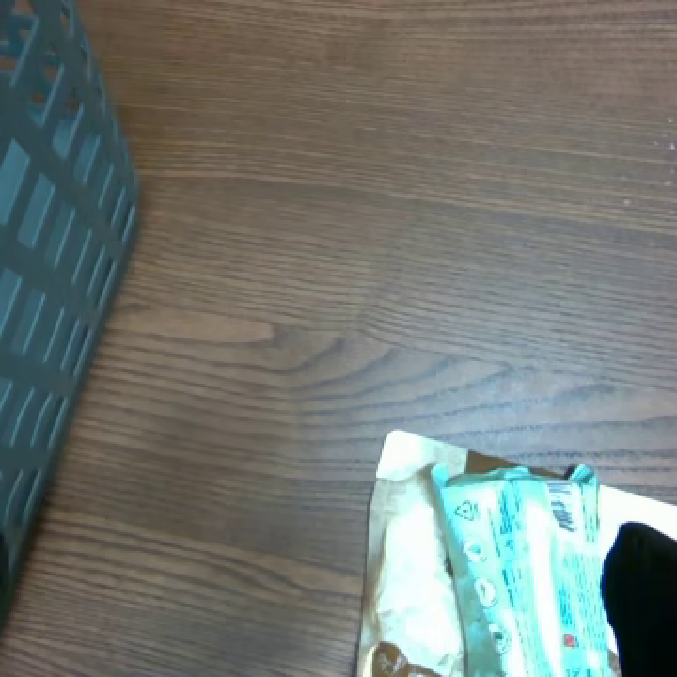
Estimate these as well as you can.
### Is the pixel column number of the green packet at pixel (521, 518) higher than that of the image's centre column?
yes

### If the gripper was sweeping leftward in the camera view to line up with the barcode at pixel (563, 501) and stopped now, which describes its error, overshot or stopped short?
overshot

### Hooking the barcode at pixel (563, 501) and towing it leftward across the picture would take it which way, away from the centre or toward the centre?
toward the centre

